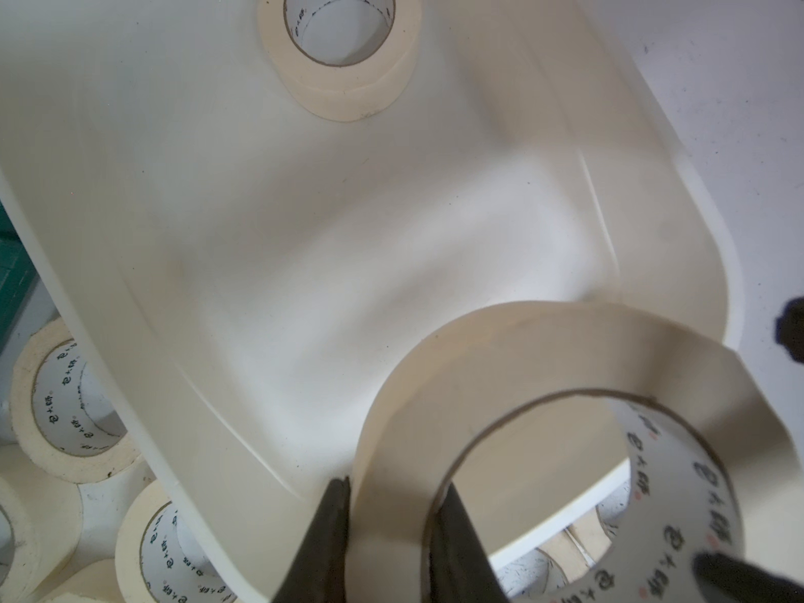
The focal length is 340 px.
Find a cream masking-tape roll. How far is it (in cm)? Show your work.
Pixel: (69, 429)
Endpoints: (22, 351), (99, 480)
Apparent span = √((99 - 22)² + (480 - 351)²) = 150 px
Physical span ≈ 10.5 cm
Depth = focal length × physical span / apparent span = 340 × 10.5 / 150 = 23.8 cm
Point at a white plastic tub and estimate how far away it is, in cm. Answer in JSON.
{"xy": [256, 245], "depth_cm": 27.6}
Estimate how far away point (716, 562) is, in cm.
7.4
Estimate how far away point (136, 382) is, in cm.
19.7
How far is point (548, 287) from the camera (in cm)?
26.5
